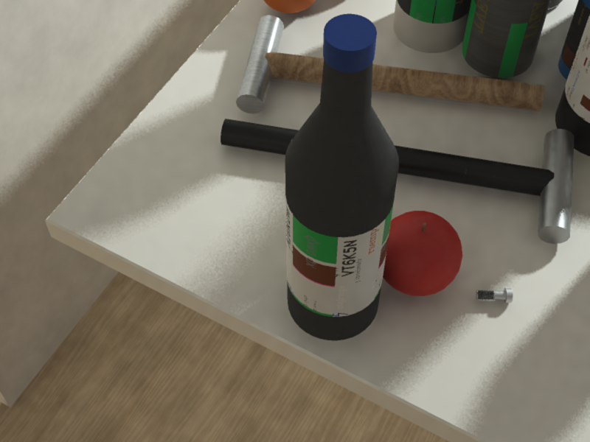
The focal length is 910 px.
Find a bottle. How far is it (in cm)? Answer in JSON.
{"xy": [340, 192], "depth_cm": 58.1}
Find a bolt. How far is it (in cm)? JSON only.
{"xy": [495, 295], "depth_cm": 75.2}
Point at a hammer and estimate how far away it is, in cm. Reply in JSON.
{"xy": [383, 77], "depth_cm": 87.5}
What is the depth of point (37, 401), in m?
1.441
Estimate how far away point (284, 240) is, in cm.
79.5
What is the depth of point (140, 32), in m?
1.319
